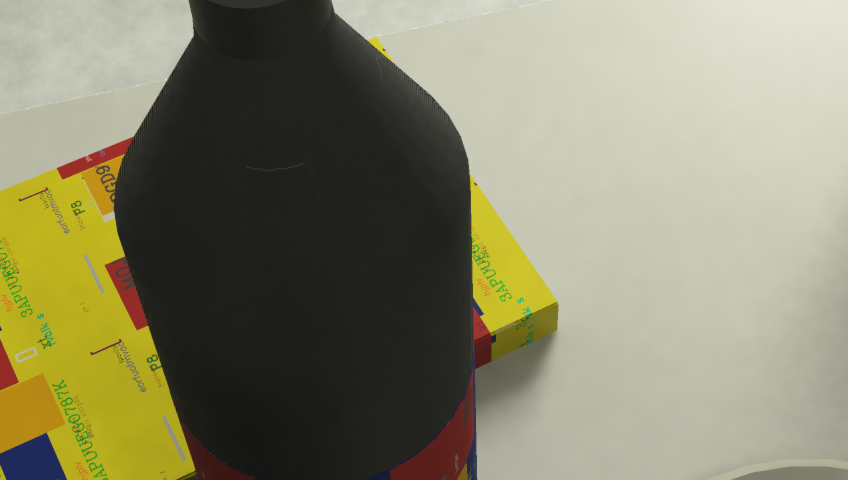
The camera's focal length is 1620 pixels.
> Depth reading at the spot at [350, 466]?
43.0 cm
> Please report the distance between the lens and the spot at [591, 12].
74.2 cm
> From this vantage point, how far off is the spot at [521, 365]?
63.6 cm
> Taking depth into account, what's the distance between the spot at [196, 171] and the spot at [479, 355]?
28.4 cm
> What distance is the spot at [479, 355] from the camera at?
62.9 cm
